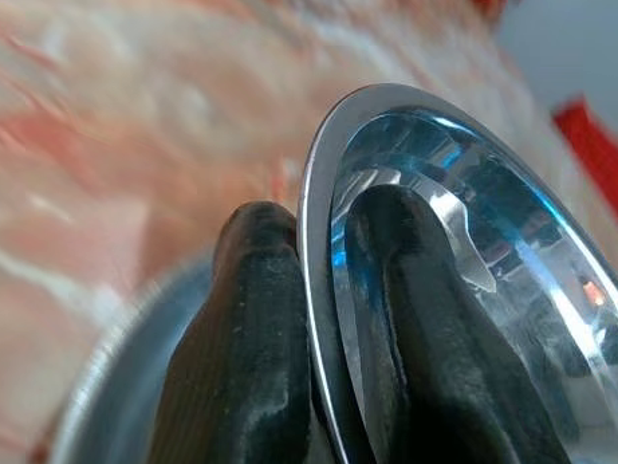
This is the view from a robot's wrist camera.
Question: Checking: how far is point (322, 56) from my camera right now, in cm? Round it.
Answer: Around 40 cm.

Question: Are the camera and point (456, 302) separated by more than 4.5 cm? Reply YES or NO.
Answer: YES

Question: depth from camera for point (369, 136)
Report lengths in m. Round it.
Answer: It's about 0.13 m away.

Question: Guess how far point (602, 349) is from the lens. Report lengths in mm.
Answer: Roughly 184 mm from the viewpoint.

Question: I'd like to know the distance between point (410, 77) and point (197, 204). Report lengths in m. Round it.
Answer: Looks like 0.30 m.

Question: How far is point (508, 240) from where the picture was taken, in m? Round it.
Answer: It's roughly 0.19 m from the lens.

